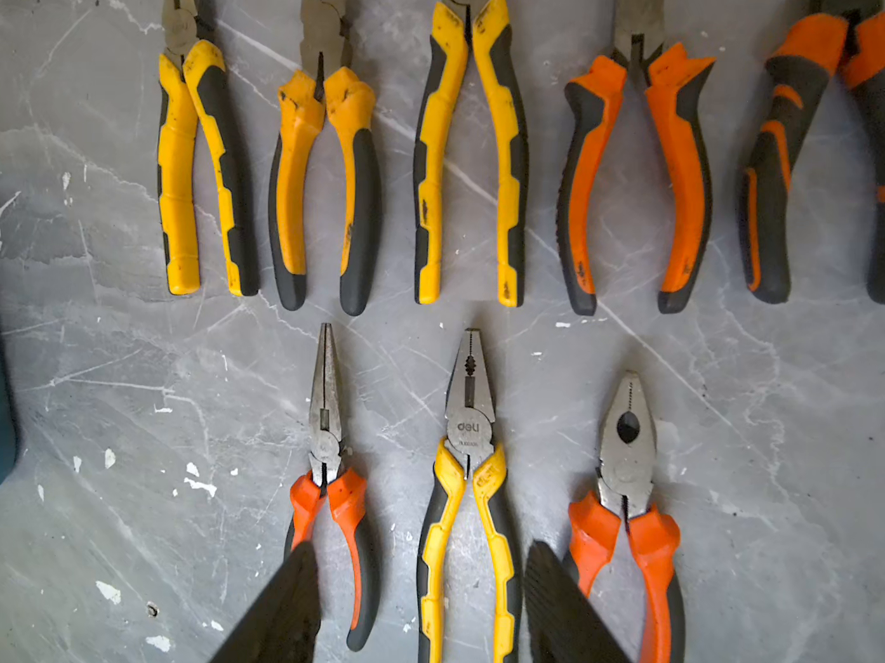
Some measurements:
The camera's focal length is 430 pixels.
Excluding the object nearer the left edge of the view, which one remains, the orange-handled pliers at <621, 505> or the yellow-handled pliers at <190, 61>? the orange-handled pliers
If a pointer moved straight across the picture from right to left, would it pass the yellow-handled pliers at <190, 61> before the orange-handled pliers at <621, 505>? no
